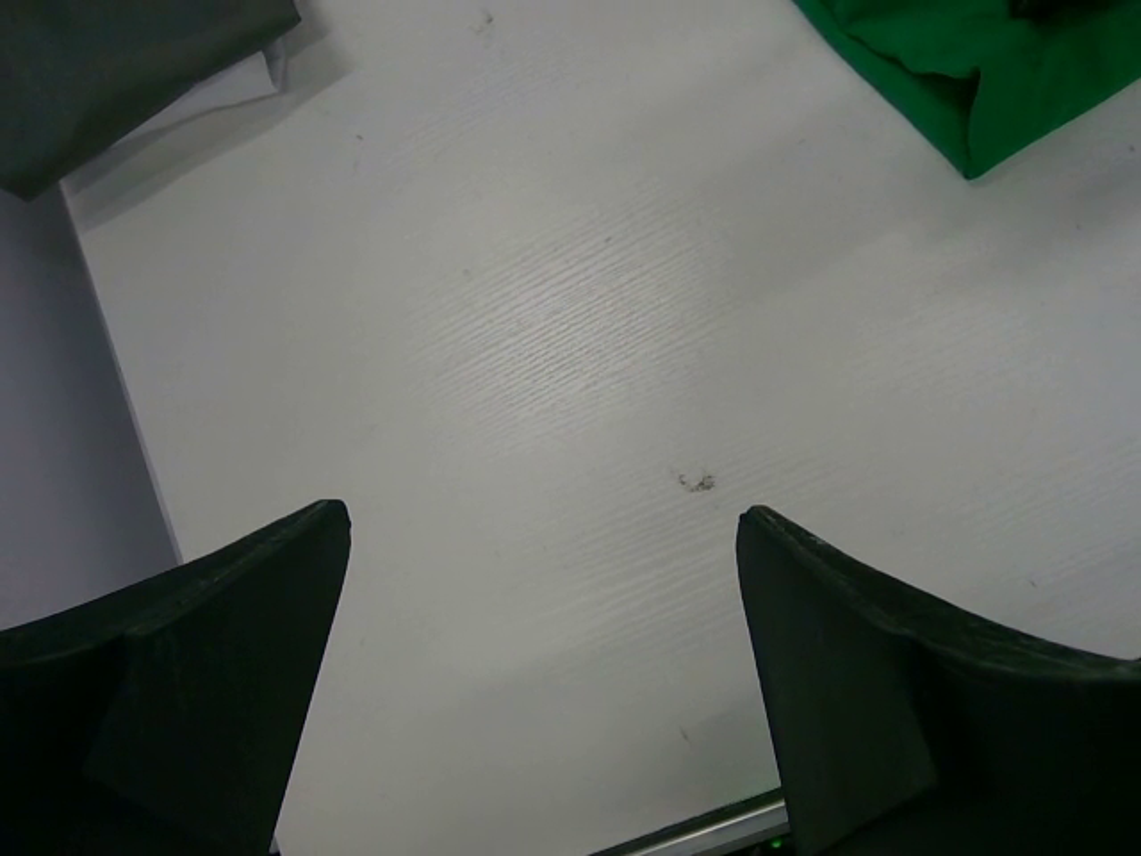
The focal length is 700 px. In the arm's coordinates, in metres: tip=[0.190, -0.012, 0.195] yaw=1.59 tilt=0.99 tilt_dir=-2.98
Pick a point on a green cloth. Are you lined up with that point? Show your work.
Green cloth: at (981, 79)
Going straight down, the gripper lands at: (636, 511)
Offset right in the image ≈ 0.153 m
Offset up in the image ≈ 0.184 m
Image right, in the arm's axes = (cos(yaw), sin(yaw)) = (cos(1.59), sin(1.59)) = (-0.019, 1.000)
Image up, in the arm's axes = (-sin(yaw), cos(yaw)) = (-1.000, -0.019)
Move = offset right × image right + offset up × image up = 0.153 × (-0.019, 1.000) + 0.184 × (-1.000, -0.019) = (-0.187, 0.150) m
Target = tip + move = (0.190, -0.012) + (-0.187, 0.150) = (0.003, 0.138) m
Distance to move = √((-0.187)² + 0.150²) = 0.240 m
Lined up (within 0.02 m)? 0.240 ≥ 0.02, so no
